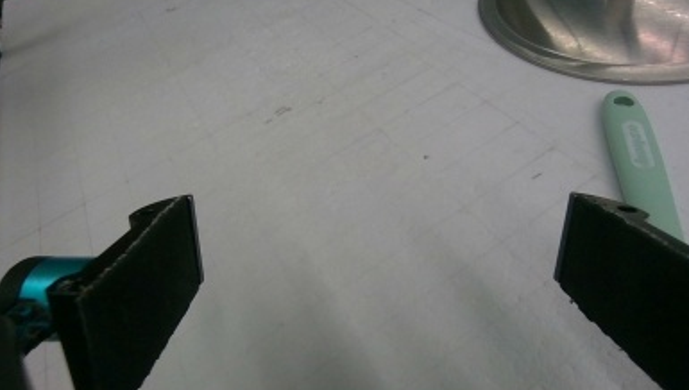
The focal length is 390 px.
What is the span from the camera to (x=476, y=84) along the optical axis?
0.630 feet

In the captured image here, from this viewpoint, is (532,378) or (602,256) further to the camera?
(532,378)

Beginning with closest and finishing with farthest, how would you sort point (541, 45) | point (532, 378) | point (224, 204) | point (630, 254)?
point (630, 254) → point (532, 378) → point (224, 204) → point (541, 45)

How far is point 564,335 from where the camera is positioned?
0.385 feet

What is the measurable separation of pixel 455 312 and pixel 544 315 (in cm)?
2.7

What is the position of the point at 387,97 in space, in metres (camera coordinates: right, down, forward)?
(0.022, -0.050, 0.199)

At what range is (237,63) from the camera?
0.812ft

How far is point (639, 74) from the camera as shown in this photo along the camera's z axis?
0.17 metres

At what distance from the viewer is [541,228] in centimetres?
14.0

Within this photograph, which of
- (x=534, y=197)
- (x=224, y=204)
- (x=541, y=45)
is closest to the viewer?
(x=534, y=197)

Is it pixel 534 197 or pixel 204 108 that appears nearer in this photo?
pixel 534 197

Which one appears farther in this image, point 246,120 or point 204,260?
point 246,120

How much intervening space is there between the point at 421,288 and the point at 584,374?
5.1 centimetres

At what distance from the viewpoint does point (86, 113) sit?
0.24 metres

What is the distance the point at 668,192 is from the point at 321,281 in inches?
4.88

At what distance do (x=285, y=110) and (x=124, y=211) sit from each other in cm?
9.5

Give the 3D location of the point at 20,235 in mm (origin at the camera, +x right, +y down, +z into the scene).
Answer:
(-161, 20, 189)

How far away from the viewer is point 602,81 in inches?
6.98

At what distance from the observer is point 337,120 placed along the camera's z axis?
0.20 meters

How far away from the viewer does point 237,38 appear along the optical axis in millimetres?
267

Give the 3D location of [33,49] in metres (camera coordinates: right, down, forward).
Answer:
(-0.267, -0.125, 0.325)

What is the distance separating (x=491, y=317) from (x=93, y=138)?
233 mm

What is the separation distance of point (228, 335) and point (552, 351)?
105 mm
